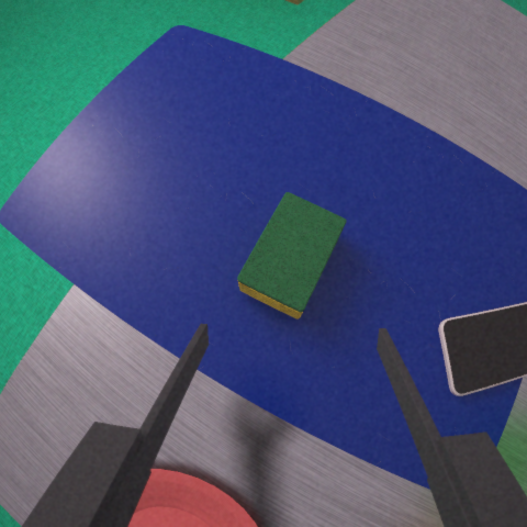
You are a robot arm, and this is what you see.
Query: How far is the phone at pixel (501, 345) in front of your fingers, counting only the direction they point?
Result: About 17.0 centimetres.
Query: Determine the left-right offset of the sponge at pixel (291, 255) from the fingertips.
Result: 0.3 centimetres left.
Query: How far apart are the fingertips and point (406, 523)?
Result: About 27.3 centimetres.
